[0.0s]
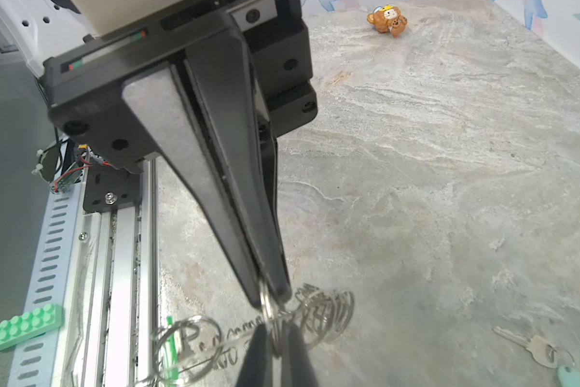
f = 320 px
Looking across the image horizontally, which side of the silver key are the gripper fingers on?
Left.
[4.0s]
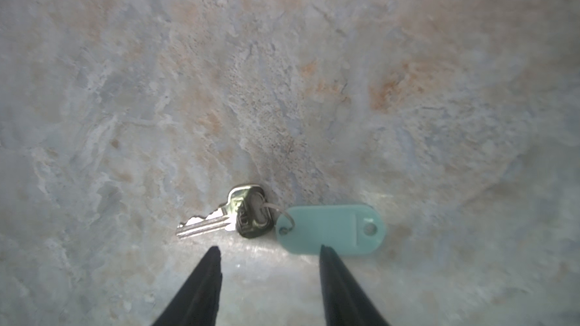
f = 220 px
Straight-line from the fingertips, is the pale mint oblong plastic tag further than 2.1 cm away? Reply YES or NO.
YES.
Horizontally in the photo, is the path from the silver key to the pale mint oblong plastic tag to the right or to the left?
Right.
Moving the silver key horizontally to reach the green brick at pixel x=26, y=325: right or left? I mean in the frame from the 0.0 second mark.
Left.
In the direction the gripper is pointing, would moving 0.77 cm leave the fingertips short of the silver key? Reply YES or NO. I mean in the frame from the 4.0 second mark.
YES.
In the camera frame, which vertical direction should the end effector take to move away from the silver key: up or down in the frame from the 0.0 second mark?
Up.
